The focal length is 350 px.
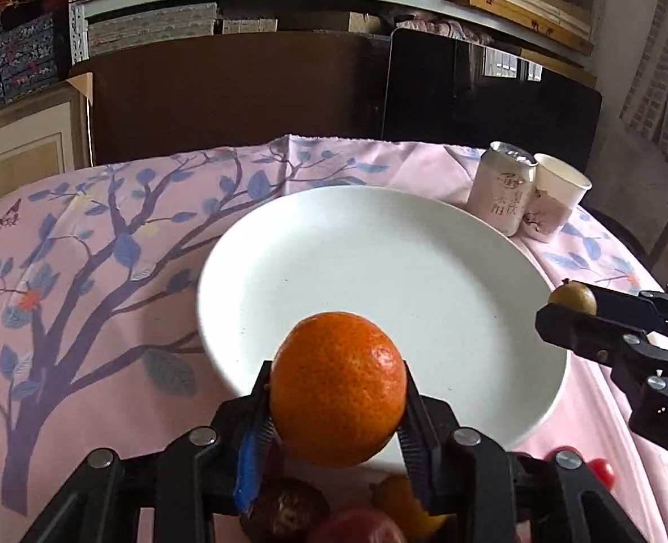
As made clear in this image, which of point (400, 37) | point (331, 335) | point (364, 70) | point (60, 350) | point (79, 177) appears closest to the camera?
point (331, 335)

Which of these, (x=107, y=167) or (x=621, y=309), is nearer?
(x=621, y=309)

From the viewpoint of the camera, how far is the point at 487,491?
5.4 cm

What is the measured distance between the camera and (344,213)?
311 millimetres

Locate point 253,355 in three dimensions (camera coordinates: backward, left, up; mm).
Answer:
(-200, 48, -50)

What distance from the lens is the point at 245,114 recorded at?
91.3 centimetres

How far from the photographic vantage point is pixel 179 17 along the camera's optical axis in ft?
2.39

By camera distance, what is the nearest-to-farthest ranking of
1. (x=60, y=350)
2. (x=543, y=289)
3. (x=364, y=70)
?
(x=60, y=350) → (x=543, y=289) → (x=364, y=70)

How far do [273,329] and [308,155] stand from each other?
28.8 centimetres

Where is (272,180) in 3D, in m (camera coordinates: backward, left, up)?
(-0.372, 0.068, 0.101)

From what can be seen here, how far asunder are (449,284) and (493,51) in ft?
3.29

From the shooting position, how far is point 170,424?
6.54 inches

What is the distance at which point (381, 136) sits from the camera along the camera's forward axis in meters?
0.99

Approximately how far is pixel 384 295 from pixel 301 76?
865mm

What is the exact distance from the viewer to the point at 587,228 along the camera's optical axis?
37.6 cm

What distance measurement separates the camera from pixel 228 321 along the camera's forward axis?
0.676ft

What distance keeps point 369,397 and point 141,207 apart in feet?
1.10

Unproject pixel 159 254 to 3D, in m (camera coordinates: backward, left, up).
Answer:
(-0.279, 0.153, 0.016)

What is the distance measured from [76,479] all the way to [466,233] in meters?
0.32

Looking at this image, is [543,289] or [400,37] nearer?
[543,289]

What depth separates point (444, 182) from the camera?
42.7cm

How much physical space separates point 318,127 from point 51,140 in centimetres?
81.8

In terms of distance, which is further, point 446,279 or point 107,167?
point 107,167
